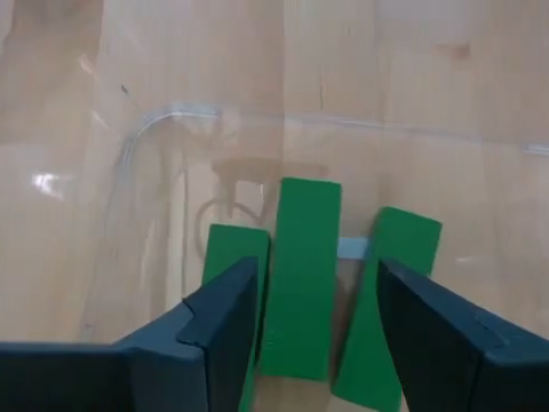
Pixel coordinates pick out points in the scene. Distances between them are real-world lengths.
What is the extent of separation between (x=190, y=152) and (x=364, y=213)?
3.42 inches

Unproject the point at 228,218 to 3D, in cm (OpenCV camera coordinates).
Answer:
(-2.1, 0.5, 16.8)

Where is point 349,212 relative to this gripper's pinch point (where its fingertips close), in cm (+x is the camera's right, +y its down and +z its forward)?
(2.1, -1.7, 6.0)

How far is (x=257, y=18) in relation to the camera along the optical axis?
0.650 feet

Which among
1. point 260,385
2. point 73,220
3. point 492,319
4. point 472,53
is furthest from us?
point 472,53

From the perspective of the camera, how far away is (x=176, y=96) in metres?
0.187

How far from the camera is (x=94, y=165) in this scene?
6.97 inches

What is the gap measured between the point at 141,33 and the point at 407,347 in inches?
7.71

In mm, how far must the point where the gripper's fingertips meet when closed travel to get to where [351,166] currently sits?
79

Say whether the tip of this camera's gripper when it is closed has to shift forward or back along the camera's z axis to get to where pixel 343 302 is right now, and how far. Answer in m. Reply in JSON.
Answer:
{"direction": "forward", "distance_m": 0.049}

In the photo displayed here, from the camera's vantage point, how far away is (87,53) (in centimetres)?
19.4

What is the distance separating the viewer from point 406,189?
0.560 ft

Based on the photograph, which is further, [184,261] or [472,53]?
[472,53]

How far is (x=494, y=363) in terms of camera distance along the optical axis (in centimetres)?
5.3

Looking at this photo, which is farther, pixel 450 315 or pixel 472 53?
pixel 472 53

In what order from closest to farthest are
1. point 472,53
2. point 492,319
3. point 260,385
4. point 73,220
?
1. point 492,319
2. point 260,385
3. point 73,220
4. point 472,53

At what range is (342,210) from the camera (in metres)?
0.170

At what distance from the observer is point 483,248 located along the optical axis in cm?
16.2

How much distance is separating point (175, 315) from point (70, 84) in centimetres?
16.8

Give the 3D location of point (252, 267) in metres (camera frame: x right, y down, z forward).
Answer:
(-0.006, 0.016, 0.096)

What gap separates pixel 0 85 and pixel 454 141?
0.230m

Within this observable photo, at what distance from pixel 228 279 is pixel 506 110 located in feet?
0.565

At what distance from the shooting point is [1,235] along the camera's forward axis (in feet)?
0.553

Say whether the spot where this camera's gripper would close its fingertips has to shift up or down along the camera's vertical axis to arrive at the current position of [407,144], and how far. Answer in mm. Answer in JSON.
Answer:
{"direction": "up", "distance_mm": 50}

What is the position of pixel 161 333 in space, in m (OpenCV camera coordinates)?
(-0.019, 0.022, 0.063)

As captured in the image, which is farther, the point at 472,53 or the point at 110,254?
the point at 472,53

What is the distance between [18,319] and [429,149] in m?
0.198
